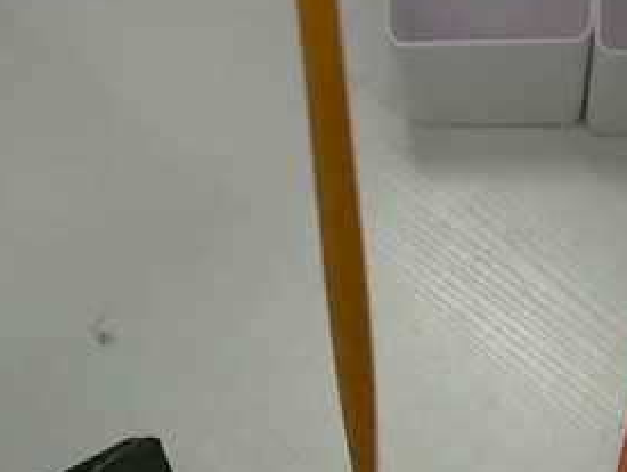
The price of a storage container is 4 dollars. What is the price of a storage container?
A storage container costs 4 dollars.
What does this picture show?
A long amber-brown strip runs down over a pale surface, with parts of two white containers at the top right and a dark object at the bottom left.
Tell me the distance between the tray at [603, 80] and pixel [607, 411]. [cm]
15.3 cm
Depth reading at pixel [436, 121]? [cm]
47.2 cm
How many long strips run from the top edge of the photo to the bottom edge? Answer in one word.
One
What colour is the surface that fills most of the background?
Light grey or off-white
